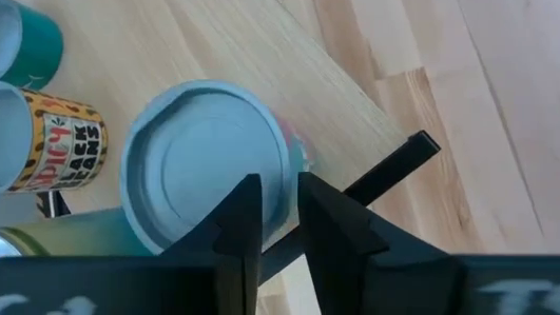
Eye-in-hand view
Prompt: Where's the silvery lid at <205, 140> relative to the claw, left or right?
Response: left

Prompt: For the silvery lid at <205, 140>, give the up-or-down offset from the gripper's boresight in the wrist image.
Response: 0.6 cm up

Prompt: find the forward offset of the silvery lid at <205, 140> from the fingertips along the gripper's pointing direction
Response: 2.7 cm

